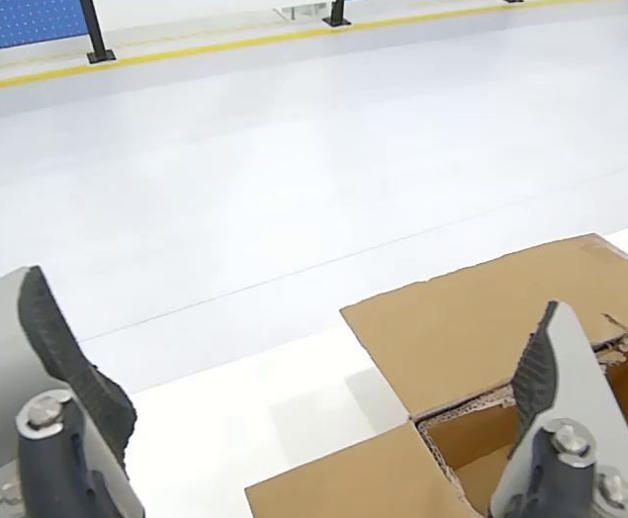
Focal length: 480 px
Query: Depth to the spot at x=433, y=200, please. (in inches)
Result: 70.5 in, roughly.
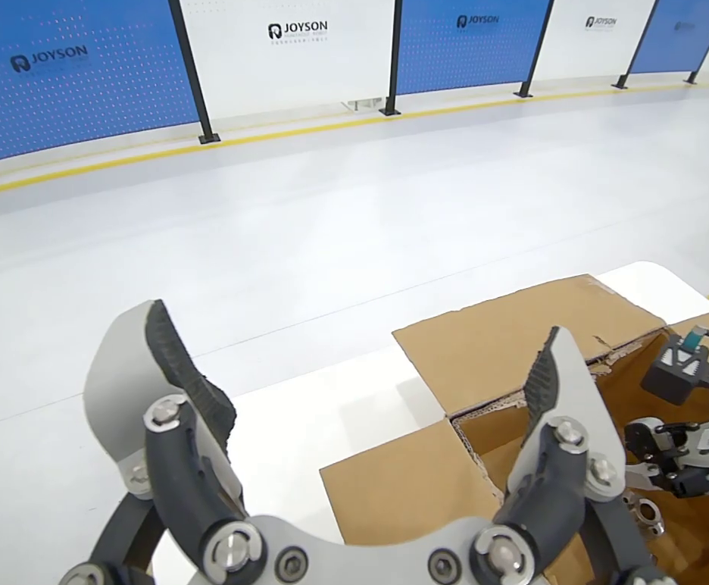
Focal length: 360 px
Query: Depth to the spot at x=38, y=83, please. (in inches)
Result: 77.0 in, roughly.
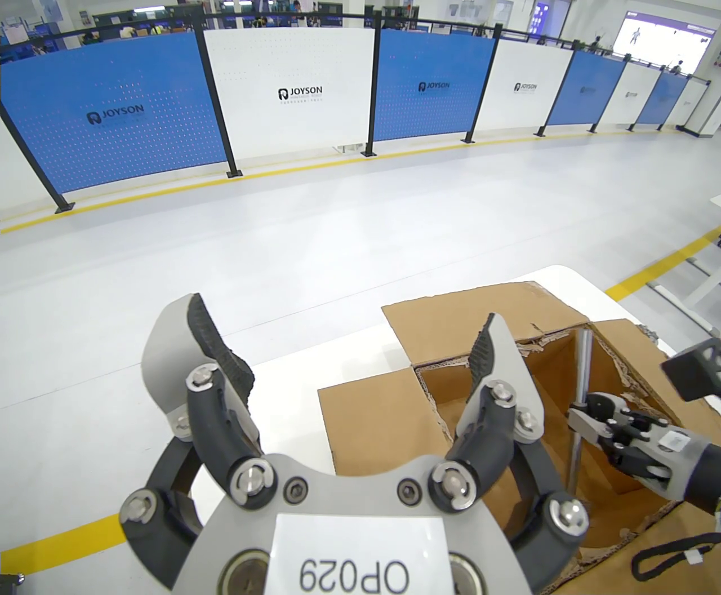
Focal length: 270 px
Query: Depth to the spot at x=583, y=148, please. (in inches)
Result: 136.7 in, roughly.
